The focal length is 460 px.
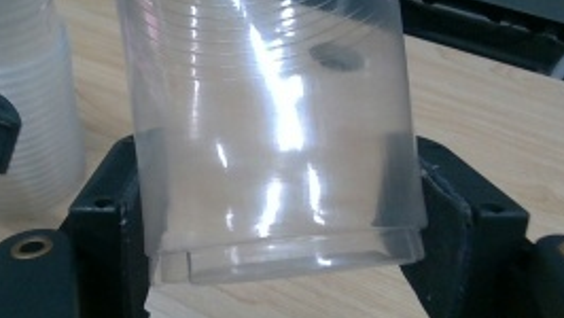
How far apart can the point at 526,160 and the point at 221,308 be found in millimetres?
255

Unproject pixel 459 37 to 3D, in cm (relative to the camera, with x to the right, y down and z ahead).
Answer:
(69.3, -48.5, 190.0)

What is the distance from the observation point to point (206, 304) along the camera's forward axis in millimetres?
220

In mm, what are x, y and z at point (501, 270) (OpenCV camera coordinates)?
(34, 17, 77)

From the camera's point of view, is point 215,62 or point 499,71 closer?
point 215,62

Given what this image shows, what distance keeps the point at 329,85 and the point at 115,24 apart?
0.38 meters

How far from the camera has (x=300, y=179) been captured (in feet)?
0.24

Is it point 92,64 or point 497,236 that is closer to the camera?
point 497,236

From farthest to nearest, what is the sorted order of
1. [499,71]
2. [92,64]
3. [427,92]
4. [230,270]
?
[499,71] > [427,92] > [92,64] > [230,270]

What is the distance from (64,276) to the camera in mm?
58

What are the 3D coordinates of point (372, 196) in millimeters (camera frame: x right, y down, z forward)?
(14, 6, 75)

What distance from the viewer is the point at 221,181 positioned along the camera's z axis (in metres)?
0.07

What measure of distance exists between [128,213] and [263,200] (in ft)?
0.07

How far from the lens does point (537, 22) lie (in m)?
2.00

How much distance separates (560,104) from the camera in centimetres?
42.4

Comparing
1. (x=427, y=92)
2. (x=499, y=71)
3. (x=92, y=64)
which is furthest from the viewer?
(x=499, y=71)

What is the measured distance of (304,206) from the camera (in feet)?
0.23

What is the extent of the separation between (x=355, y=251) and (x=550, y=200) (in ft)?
0.99

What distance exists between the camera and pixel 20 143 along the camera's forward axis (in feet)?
0.68

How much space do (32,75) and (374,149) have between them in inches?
6.71

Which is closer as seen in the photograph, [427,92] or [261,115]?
[261,115]

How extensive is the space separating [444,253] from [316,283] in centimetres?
16.7

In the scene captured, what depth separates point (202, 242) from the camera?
71 millimetres
